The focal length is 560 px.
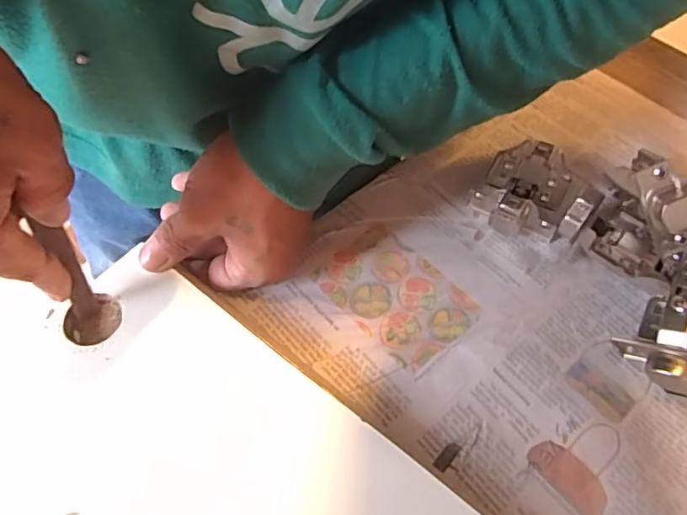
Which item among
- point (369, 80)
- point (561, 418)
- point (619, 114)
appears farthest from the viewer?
point (619, 114)

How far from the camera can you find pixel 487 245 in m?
0.385

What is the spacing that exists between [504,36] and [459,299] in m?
0.160

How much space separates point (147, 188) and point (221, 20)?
6.94 inches

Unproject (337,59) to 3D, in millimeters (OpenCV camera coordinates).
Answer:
(-3, -100, 285)

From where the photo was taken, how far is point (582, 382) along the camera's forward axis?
12.89 inches

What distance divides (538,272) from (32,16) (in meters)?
0.319

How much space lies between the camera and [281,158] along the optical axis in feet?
0.934

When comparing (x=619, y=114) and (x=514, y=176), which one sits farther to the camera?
(x=619, y=114)

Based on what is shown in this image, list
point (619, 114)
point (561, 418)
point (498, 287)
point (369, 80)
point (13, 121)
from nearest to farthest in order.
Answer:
point (13, 121) < point (369, 80) < point (561, 418) < point (498, 287) < point (619, 114)

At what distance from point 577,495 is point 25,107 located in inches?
12.60

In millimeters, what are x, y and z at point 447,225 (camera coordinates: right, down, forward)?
(72, -23, 393)

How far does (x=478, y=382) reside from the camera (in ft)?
1.078

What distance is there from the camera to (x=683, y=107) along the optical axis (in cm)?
44.2

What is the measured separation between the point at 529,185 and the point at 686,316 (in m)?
0.126

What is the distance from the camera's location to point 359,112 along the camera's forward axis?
273 mm

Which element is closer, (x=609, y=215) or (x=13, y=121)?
(x=13, y=121)

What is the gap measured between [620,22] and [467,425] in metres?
0.220

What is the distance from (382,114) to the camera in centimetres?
28.0

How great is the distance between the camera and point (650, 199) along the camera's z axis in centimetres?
34.1

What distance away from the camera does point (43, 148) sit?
0.233 meters

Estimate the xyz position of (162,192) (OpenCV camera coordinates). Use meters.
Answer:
(-0.127, -0.046, 0.396)

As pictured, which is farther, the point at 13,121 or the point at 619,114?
the point at 619,114
